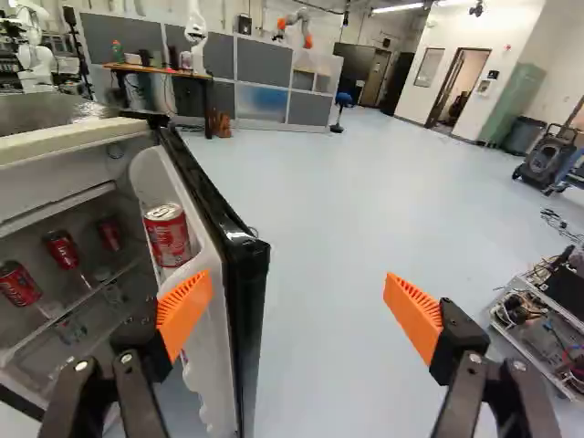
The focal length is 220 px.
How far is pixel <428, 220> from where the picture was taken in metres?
~2.04 metres

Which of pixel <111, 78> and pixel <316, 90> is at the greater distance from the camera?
pixel <316, 90>

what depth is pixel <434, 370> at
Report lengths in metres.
~0.12 metres

